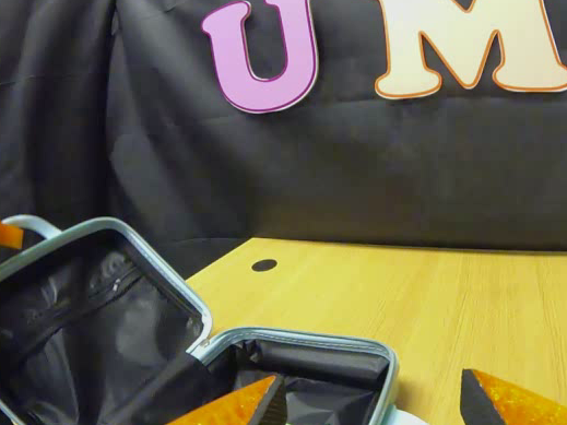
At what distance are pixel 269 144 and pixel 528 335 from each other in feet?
2.060

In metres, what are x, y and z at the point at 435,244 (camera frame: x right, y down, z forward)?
(0.300, 0.071, 0.645)

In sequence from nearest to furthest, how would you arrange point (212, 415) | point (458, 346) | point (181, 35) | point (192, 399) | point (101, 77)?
point (212, 415), point (192, 399), point (458, 346), point (181, 35), point (101, 77)

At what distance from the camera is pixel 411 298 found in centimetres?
50.6

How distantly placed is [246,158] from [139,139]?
38.5cm

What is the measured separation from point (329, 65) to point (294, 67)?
70 millimetres

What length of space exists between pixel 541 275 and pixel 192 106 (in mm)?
853

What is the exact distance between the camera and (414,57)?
54.1 centimetres

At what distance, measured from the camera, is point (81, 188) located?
913 mm

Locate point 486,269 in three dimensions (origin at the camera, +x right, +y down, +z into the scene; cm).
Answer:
(35.3, 11.3, 53.2)

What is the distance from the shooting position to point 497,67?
480mm

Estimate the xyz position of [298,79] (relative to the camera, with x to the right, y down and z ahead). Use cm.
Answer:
(1.8, -29.8, 65.0)

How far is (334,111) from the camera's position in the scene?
0.648m

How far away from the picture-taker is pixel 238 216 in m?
0.855

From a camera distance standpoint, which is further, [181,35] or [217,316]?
[181,35]

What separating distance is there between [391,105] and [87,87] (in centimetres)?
89.3

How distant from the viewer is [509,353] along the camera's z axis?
32.9cm

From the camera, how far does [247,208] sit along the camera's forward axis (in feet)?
2.726

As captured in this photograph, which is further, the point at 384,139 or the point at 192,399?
the point at 384,139

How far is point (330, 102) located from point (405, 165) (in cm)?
20.2

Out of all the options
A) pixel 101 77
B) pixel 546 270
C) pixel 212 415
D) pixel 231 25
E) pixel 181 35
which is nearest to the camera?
pixel 212 415

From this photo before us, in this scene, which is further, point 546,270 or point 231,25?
point 231,25

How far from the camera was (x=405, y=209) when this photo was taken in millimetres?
649
